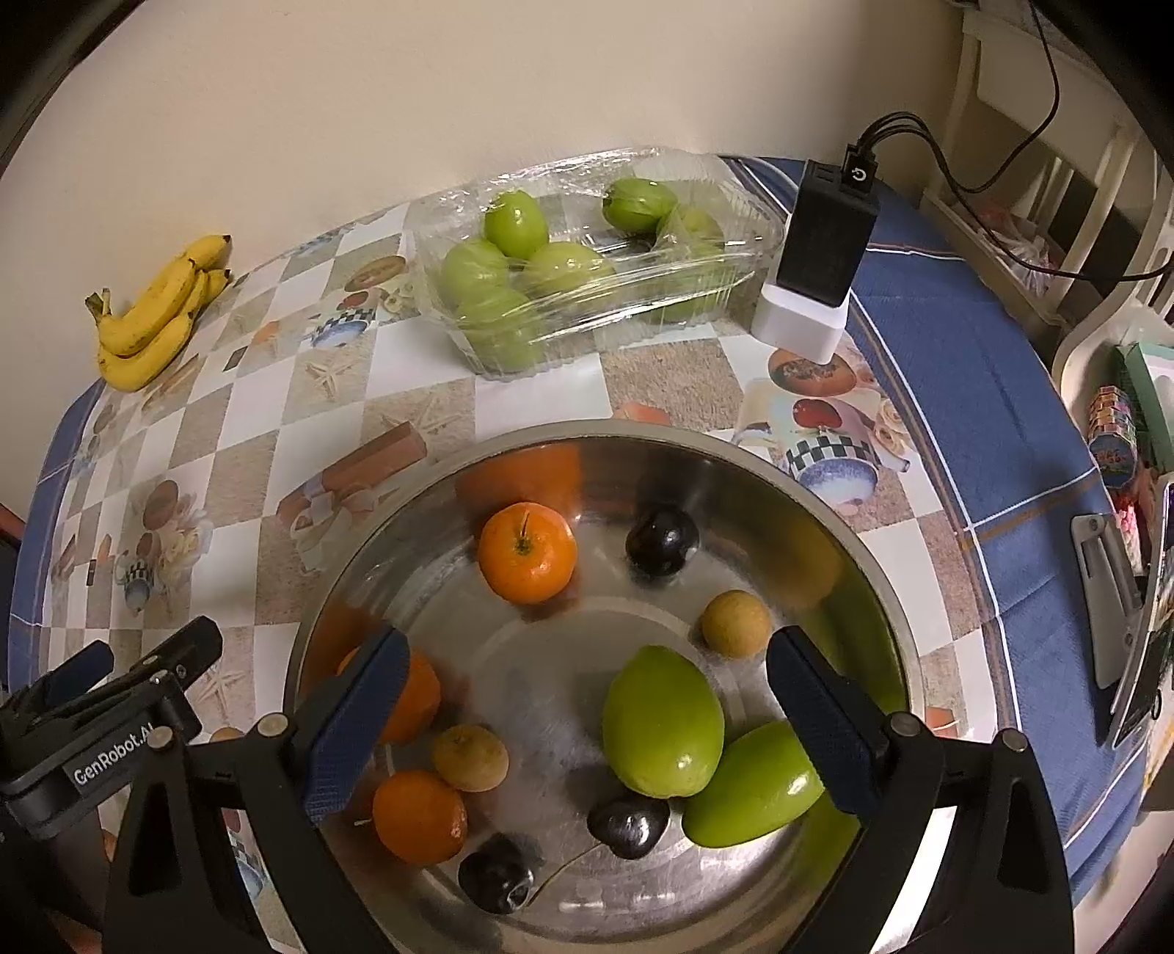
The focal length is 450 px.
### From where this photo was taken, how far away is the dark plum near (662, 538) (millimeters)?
around 157 mm

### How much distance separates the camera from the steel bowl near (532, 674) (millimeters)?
around 164 mm

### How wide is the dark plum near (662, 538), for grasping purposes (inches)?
around 0.9 in

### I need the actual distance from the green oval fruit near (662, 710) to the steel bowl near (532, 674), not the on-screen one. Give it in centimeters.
around 5.9 cm

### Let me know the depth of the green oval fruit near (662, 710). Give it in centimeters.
around 12.4 cm

